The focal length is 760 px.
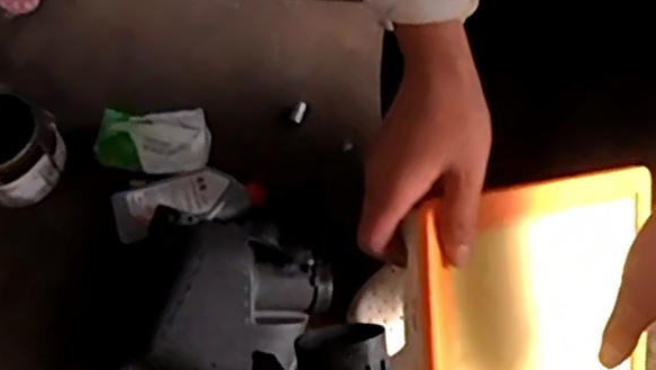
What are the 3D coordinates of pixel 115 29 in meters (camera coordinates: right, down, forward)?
(-0.400, -0.292, 1.459)

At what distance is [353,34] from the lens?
1382 mm

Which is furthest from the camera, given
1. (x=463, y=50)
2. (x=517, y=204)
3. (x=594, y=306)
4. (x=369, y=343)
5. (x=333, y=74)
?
(x=333, y=74)

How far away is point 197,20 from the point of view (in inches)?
57.27

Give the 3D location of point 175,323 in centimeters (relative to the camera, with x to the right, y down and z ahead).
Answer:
(-21.1, 19.2, 107.0)

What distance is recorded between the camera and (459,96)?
0.448 meters

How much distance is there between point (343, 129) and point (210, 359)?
1.537 ft

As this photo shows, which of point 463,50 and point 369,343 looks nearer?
point 463,50

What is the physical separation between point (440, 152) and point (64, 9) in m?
1.206

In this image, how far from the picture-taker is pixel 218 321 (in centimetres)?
107.7

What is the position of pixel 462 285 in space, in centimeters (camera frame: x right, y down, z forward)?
(8.5, 6.3, 47.4)

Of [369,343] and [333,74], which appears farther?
[333,74]

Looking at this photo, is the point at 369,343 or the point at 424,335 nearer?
the point at 424,335

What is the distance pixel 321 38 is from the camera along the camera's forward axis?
54.95 inches

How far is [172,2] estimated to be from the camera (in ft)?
4.836

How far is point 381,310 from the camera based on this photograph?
1155mm

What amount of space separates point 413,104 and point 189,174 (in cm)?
84.5

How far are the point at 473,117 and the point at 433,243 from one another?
3.20 inches

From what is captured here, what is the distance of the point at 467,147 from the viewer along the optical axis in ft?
1.463

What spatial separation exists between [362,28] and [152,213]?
49.7cm

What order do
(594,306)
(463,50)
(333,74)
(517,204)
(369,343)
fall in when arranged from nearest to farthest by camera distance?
(463,50), (517,204), (594,306), (369,343), (333,74)

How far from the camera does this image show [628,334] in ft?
1.436

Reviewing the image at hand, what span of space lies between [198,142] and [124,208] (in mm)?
161
